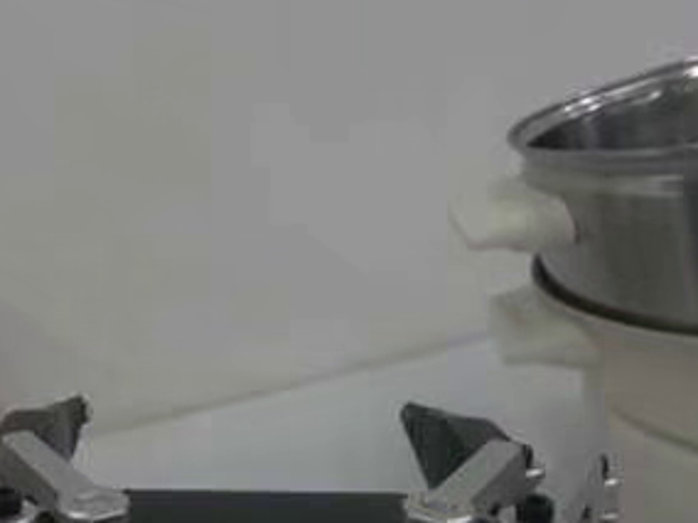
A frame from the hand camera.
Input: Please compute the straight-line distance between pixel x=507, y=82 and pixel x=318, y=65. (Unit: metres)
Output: 0.161 m
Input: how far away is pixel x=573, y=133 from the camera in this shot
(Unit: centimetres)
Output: 48.6 cm
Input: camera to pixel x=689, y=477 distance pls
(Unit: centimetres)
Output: 37.5 cm
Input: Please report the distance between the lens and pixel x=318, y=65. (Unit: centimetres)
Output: 68.9 cm
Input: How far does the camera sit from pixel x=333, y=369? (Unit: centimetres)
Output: 75.2 cm
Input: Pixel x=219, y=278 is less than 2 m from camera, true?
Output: Yes
